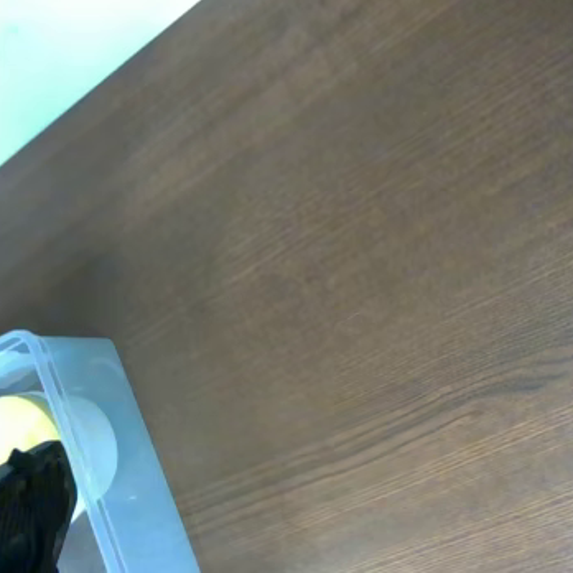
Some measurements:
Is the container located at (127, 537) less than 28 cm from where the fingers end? No.
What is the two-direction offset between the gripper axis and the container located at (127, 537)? Left by 15.4 cm and down by 27.7 cm.
